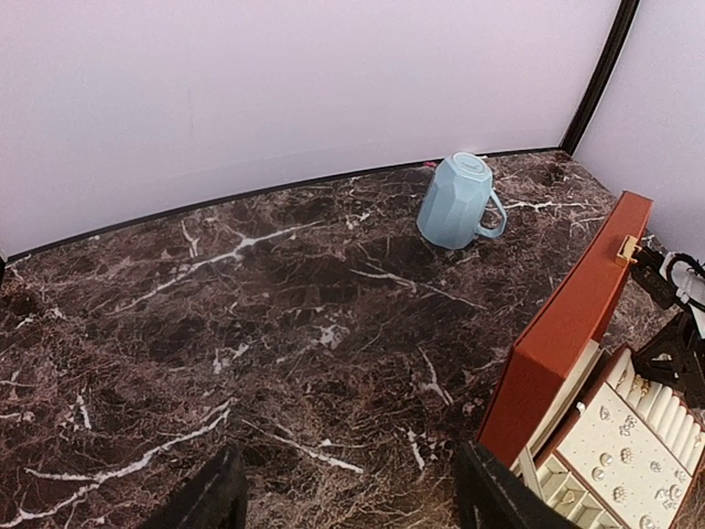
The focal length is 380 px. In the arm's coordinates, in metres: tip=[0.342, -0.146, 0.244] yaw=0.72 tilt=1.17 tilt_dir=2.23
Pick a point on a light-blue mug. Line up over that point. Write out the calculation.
Light-blue mug: at (458, 193)
Spot straight below the gripper: (314, 522)
Offset right in the image: about 0.153 m
Offset up in the image: about 0.330 m
Image right, in the arm's axes = (cos(yaw), sin(yaw)) = (cos(0.72), sin(0.72)) = (0.752, 0.659)
Image up, in the arm's axes = (-sin(yaw), cos(yaw)) = (-0.659, 0.752)
Move = offset right * image right + offset up * image up = 0.153 * (0.752, 0.659) + 0.330 * (-0.659, 0.752) = (-0.102, 0.349) m
New position = tip + move = (0.342, -0.146) + (-0.102, 0.349) = (0.240, 0.203) m
Length of the move = sqrt((-0.102)^2 + 0.349^2) = 0.364 m
Lined up already (within 0.02 m)? 0.364 >= 0.02, so no
